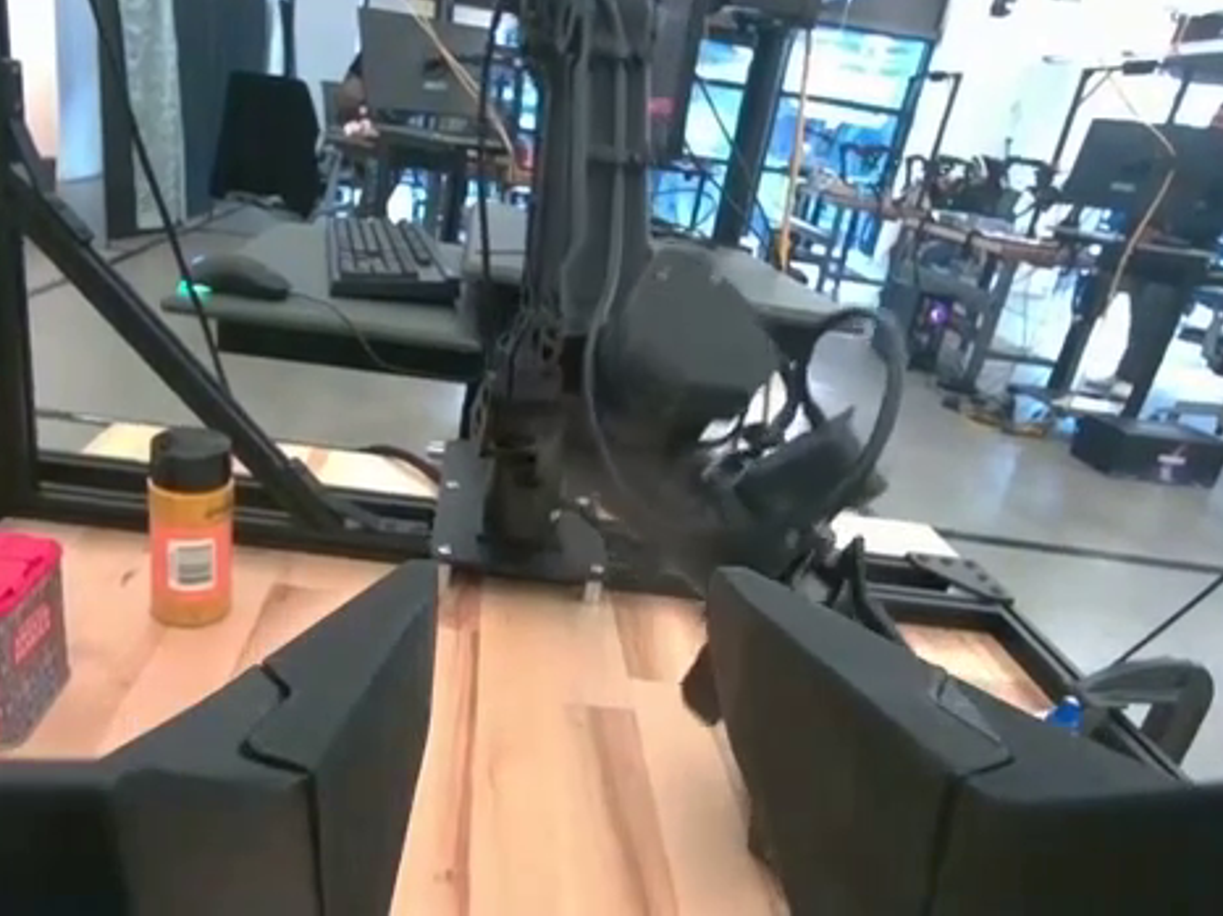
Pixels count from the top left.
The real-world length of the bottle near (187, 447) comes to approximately 117 millimetres.
